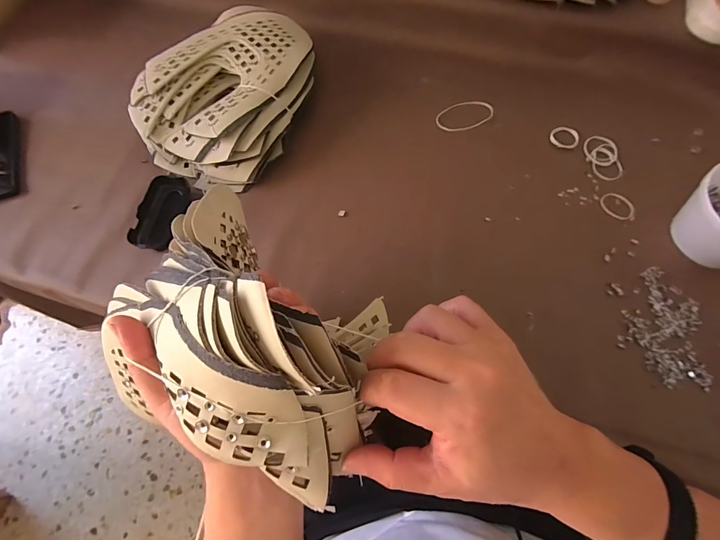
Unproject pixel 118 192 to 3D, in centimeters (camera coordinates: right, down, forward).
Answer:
(-35.5, -11.4, 52.6)

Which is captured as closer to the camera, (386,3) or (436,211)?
(436,211)

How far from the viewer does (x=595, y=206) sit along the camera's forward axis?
50.3 centimetres

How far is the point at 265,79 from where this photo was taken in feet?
1.69

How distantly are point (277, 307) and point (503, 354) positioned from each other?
138 millimetres

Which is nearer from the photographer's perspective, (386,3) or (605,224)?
(605,224)

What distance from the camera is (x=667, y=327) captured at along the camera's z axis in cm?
43.2

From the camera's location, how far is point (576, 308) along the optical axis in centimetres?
44.7

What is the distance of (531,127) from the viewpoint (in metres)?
0.56

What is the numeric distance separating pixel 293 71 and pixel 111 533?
1205 mm

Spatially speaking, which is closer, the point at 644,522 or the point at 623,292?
the point at 644,522

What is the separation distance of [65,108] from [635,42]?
906mm

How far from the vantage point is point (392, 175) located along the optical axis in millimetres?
524

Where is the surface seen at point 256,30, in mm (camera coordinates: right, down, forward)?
(-157, -364, 545)

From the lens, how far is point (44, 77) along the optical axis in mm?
607

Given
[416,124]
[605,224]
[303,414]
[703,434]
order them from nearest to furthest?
[303,414] < [703,434] < [605,224] < [416,124]

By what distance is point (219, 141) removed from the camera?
1.625 ft

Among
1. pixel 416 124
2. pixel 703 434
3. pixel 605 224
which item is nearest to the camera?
pixel 703 434

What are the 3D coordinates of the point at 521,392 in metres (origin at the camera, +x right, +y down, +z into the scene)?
(0.093, 0.071, 0.206)

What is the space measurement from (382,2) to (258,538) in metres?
0.71

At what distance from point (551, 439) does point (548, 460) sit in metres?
0.01

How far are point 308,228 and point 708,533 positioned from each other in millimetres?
469

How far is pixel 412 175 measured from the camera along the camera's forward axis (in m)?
0.52
